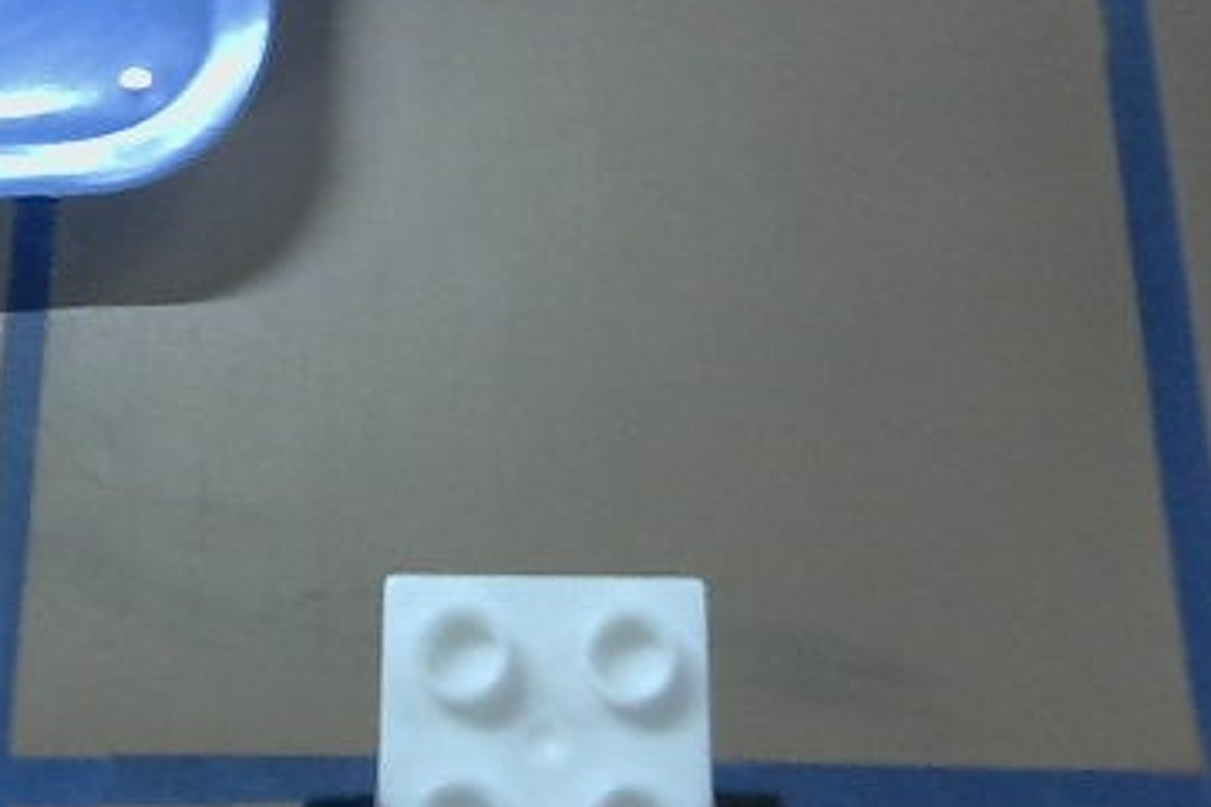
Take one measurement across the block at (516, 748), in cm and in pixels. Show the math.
True size: about 3.1 cm
Edge pixels: (381, 748), (708, 748)
Apparent size = 708 - 381 = 327 px
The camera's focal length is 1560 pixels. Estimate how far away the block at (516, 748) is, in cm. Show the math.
Distance = focal length * true size / apparent size = 1560 * 3.1 / 327 = 14.8 cm
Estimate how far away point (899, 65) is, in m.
0.33
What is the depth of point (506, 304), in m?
0.33
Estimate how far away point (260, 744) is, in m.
0.31
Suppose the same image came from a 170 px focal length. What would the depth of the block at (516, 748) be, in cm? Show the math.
Distance = focal length * true size / apparent size = 170 * 3.1 / 327 = 1.6 cm
